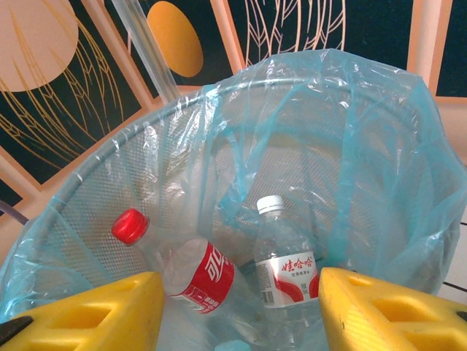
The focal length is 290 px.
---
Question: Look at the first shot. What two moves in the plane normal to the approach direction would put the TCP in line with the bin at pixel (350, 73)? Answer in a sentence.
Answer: The move is 81 millimeters to the right and 48 millimeters up.

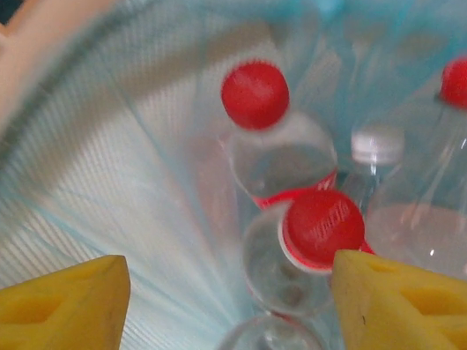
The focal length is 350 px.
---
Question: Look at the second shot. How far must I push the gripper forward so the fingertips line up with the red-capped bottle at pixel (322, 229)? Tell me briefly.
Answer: 31 millimeters.

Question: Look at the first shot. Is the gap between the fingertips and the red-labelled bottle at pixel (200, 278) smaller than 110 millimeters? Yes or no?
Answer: No

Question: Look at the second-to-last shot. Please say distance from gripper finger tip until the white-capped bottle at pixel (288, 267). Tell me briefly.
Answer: approx 223 millimeters

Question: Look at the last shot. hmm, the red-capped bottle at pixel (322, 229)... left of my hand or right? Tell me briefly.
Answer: That's right.

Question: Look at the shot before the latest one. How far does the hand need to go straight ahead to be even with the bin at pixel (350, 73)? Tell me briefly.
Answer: About 148 millimeters.

